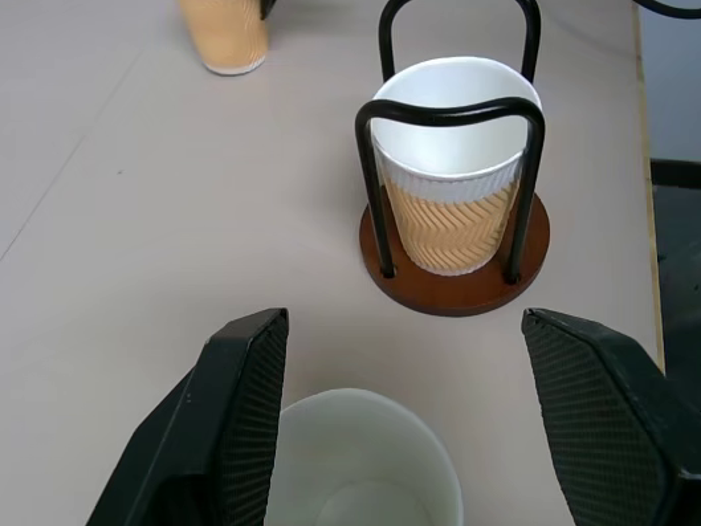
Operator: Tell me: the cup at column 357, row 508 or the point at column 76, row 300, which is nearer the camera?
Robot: the cup at column 357, row 508
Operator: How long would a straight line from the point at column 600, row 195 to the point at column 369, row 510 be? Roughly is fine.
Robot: approx. 0.22 metres
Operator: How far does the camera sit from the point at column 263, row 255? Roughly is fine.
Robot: approx. 0.32 metres
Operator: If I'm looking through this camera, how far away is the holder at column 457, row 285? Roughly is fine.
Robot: approx. 0.27 metres
